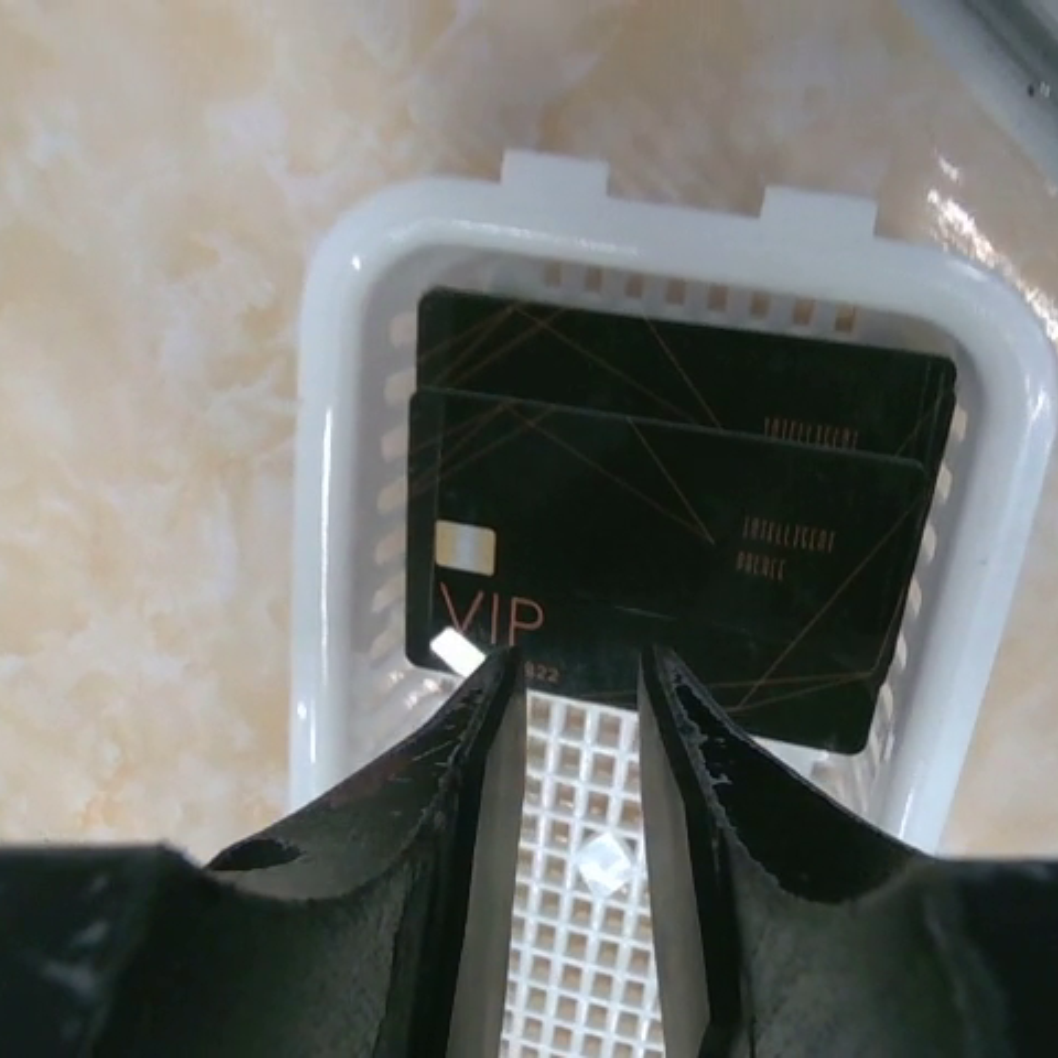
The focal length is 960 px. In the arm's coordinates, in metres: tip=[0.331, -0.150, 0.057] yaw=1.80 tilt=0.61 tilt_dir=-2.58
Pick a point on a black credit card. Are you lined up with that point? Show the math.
Black credit card: at (616, 530)
Spot straight below the gripper: (609, 618)
Error right in the picture ≈ 0.002 m
Error up in the picture ≈ 0.017 m
Picture right, in the arm's axes = (cos(yaw), sin(yaw)) = (cos(1.80), sin(1.80)) = (-0.227, 0.974)
Picture up, in the arm's axes = (-sin(yaw), cos(yaw)) = (-0.974, -0.227)
Move = error right × picture right + error up × picture up = 0.002 × (-0.227, 0.974) + 0.017 × (-0.974, -0.227) = (-0.017, -0.002) m
New position = tip + move = (0.331, -0.150) + (-0.017, -0.002) = (0.314, -0.152) m
Length of the move = √((-0.017)² + (-0.002)²) = 0.017 m
Lined up (within 0.02 m)? 0.017 < 0.02, so yes
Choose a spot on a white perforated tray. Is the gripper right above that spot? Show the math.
White perforated tray: at (790, 270)
Spot straight below the gripper: (609, 618)
Error right in the picture ≈ 0.028 m
Error up in the picture ≈ 0.060 m
Picture right, in the arm's axes = (cos(yaw), sin(yaw)) = (cos(1.80), sin(1.80)) = (-0.227, 0.974)
Picture up, in the arm's axes = (-sin(yaw), cos(yaw)) = (-0.974, -0.227)
Move = error right × picture right + error up × picture up = 0.028 × (-0.227, 0.974) + 0.060 × (-0.974, -0.227) = (-0.065, 0.014) m
New position = tip + move = (0.331, -0.150) + (-0.065, 0.014) = (0.266, -0.136) m
Length of the move = √((-0.065)² + 0.014²) = 0.066 m
Lined up (within 0.02 m)? 0.066 ≥ 0.02, so no
